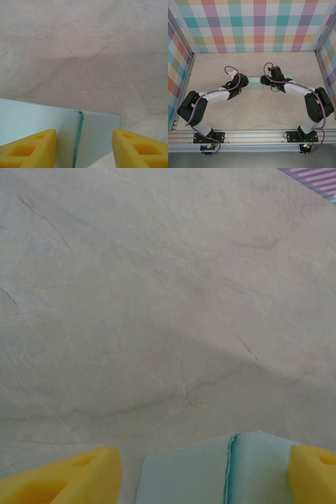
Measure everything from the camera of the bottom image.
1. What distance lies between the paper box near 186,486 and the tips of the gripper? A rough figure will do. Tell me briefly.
About 0.03 m from the paper box near 186,486.
